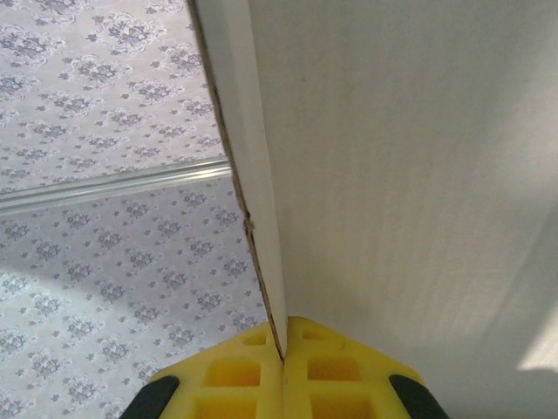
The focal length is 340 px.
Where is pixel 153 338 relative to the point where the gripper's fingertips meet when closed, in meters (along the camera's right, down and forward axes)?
(-0.255, 0.222, 0.587)

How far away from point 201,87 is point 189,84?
2.1 cm

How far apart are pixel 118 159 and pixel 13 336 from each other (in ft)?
1.328

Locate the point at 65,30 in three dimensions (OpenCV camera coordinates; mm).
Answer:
(-271, -227, 426)

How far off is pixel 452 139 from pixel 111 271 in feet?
2.543

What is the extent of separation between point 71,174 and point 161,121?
0.262 m

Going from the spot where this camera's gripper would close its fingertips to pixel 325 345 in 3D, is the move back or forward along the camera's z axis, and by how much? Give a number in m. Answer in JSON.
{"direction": "back", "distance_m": 0.018}

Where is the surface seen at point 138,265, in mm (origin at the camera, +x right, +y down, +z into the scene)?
(-305, 120, 730)

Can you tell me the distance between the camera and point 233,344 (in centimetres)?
7.7

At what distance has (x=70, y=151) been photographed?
2.141ft

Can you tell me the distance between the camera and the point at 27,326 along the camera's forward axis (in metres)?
0.675

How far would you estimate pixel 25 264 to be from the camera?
717mm

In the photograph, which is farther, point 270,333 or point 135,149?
point 135,149

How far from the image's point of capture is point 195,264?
736 millimetres

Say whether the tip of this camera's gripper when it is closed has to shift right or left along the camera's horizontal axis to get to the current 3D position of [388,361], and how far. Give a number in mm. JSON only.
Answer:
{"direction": "right", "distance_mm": 21}

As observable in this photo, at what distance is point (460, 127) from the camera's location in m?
0.073

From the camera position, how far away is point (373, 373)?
64 millimetres

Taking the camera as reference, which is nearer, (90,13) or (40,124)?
(90,13)

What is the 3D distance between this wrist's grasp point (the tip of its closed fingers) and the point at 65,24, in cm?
49.8

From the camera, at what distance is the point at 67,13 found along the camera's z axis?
0.406 metres

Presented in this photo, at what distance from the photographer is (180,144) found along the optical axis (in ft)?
2.344

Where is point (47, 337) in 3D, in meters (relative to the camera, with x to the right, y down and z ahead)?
(-0.462, 0.253, 0.670)

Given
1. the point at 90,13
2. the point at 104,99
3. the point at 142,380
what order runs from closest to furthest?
1. the point at 90,13
2. the point at 104,99
3. the point at 142,380

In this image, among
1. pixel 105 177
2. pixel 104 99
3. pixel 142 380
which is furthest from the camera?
pixel 105 177

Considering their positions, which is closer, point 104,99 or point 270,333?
point 270,333

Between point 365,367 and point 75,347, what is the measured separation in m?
0.772

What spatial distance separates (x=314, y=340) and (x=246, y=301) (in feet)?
2.160
